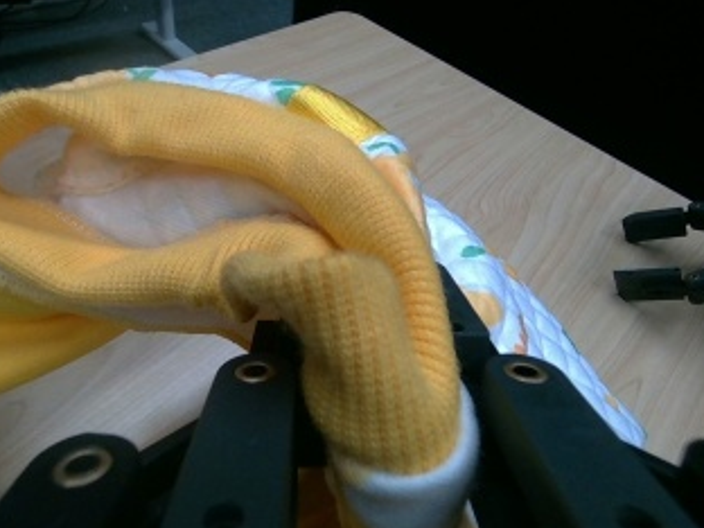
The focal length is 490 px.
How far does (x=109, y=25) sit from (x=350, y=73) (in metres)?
1.614

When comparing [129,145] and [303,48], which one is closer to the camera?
[129,145]

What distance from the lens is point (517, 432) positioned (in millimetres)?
65

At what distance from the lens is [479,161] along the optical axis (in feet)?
1.460

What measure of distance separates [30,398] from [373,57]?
17.94 inches

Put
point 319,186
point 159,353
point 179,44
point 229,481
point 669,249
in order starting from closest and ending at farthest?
point 229,481 < point 319,186 < point 159,353 < point 669,249 < point 179,44

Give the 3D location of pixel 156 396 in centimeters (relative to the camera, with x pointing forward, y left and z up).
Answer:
(25.2, 10.4, -7.0)

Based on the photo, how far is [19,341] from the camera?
10.7 cm

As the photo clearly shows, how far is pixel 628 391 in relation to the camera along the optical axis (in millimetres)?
317

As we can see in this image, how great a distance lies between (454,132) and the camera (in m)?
0.468

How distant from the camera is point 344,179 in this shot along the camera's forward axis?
77 mm

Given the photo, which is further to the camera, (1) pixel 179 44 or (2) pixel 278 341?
(1) pixel 179 44

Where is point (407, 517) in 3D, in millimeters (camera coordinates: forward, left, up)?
(68, -7, -35)

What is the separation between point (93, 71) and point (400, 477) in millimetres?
1784

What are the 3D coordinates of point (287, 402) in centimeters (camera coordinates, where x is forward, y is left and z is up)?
(6.8, 0.9, -1.9)

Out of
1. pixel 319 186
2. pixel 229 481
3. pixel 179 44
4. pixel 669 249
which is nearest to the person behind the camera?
pixel 229 481

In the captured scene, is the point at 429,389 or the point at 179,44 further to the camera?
the point at 179,44

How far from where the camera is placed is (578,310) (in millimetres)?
353

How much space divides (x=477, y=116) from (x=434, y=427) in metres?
0.473

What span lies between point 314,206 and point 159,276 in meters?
0.028

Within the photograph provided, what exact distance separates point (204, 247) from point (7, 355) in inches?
2.54

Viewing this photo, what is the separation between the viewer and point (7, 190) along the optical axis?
0.086 metres

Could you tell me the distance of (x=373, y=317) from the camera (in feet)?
0.214
